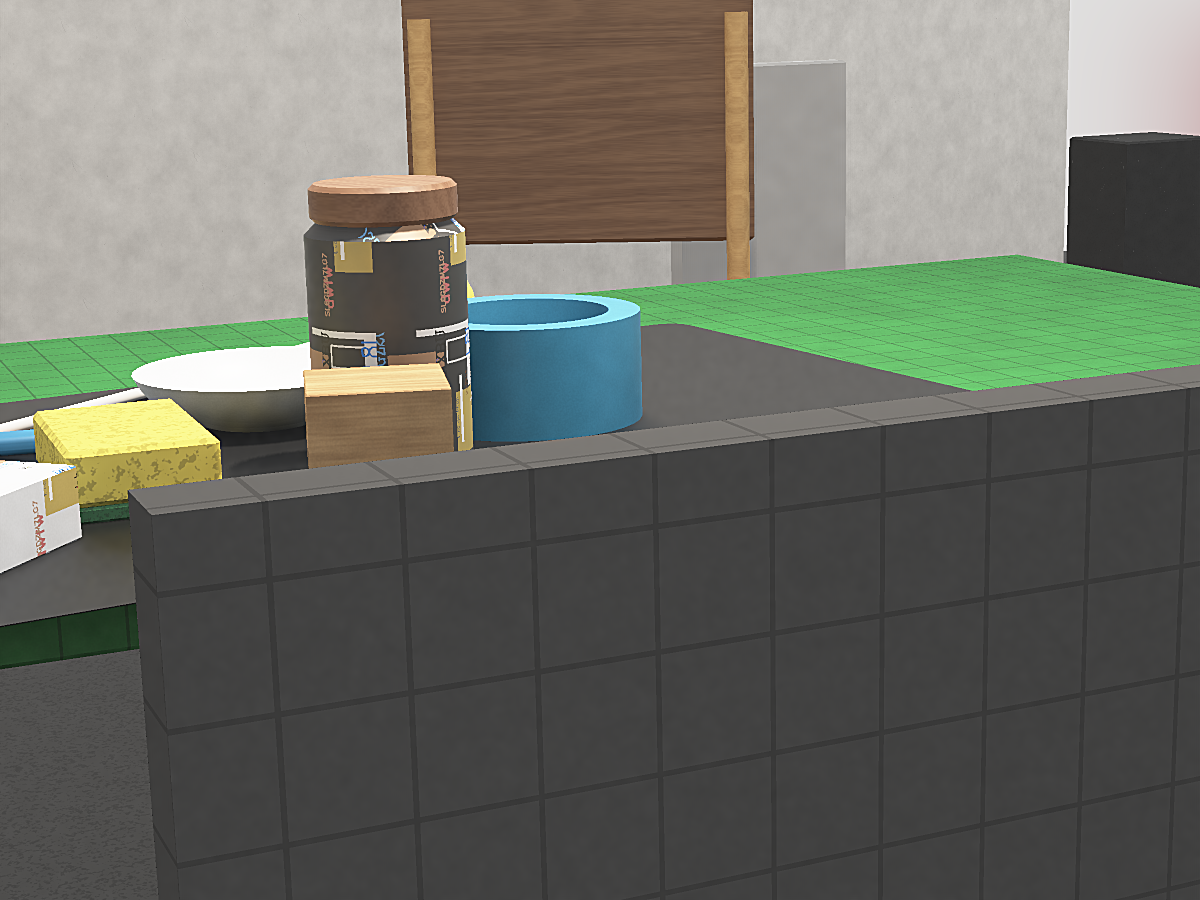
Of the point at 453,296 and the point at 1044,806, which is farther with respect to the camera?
the point at 453,296

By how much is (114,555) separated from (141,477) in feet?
0.178

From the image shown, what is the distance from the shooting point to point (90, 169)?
13.043 feet

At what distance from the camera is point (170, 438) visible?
2.544 ft

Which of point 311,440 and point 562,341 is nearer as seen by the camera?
point 311,440

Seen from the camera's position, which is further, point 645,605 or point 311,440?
point 311,440

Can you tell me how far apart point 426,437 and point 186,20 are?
3512 millimetres

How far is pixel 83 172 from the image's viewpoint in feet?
13.015

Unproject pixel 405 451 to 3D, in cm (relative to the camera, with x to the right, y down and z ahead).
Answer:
(-6.9, 0.1, 73.6)

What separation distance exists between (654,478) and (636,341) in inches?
21.04

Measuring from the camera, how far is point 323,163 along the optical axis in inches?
170.15

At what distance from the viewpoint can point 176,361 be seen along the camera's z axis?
96.3cm

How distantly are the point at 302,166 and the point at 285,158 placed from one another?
45 millimetres

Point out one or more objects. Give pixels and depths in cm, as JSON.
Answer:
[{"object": "sponge", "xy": [125, 451], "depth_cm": 76.2}, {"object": "bowl", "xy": [233, 376], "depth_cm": 97.6}]

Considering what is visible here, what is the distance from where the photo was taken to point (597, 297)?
958 mm

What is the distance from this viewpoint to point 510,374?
87.7 cm

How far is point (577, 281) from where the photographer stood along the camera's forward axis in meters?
4.832

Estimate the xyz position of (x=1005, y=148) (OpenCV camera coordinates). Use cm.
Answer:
(113.7, -84.5, 580.2)
